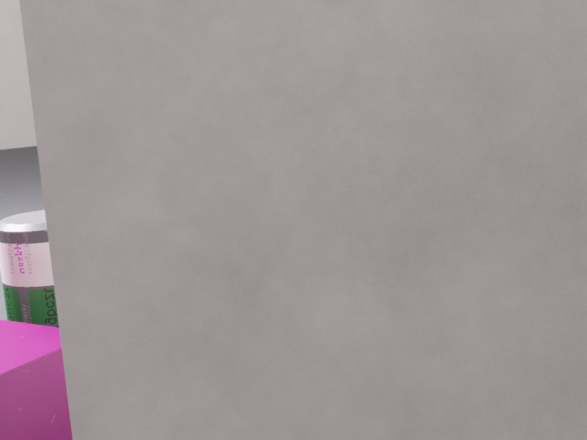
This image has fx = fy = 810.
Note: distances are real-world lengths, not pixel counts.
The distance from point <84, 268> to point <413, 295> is 13.2 centimeters.
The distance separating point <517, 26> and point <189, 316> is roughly 15.4 centimeters.
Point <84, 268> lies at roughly 31.5 centimeters from the camera.
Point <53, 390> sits 42.3 centimeters from the camera.
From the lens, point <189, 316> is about 30.0 centimeters away.
